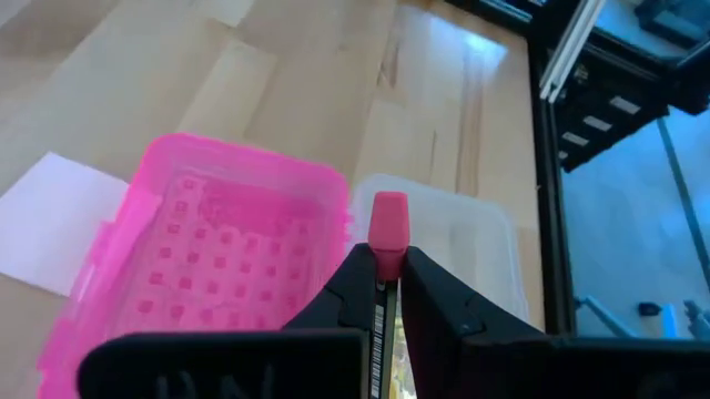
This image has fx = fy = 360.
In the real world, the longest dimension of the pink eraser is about 2.6 centimeters.
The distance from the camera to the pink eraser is 10.1 centimeters.
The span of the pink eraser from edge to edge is 1.1 centimeters.
